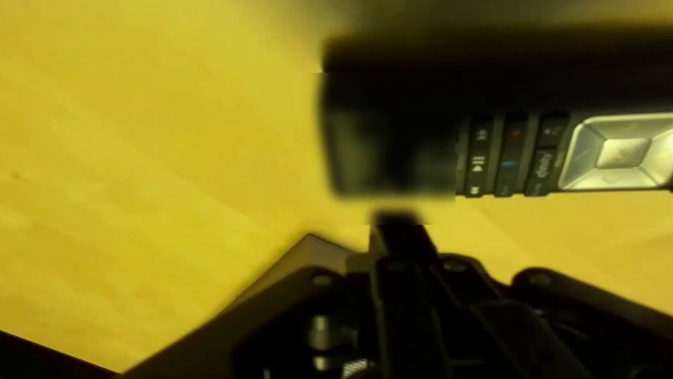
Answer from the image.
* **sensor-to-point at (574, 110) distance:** 0.16 meters.
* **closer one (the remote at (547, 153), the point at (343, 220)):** The remote at (547, 153).
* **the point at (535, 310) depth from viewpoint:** 0.12 meters.
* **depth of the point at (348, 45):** 0.17 meters.
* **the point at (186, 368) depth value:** 0.09 meters.
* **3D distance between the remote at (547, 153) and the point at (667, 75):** 0.04 meters.
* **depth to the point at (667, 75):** 0.15 meters.
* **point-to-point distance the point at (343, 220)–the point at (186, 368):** 0.15 meters.
